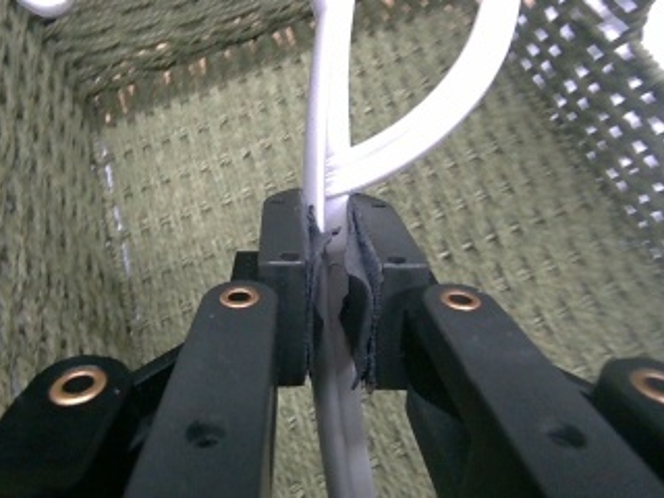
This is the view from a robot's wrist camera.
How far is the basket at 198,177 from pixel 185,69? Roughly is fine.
8 cm.
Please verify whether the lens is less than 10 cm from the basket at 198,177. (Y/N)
N.
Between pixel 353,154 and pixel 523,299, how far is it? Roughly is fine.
15 cm.
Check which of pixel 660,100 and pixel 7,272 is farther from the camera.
Pixel 660,100.
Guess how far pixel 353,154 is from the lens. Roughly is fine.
10 cm.
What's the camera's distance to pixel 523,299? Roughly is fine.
22 cm.
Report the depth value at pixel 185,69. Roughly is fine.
28 cm.
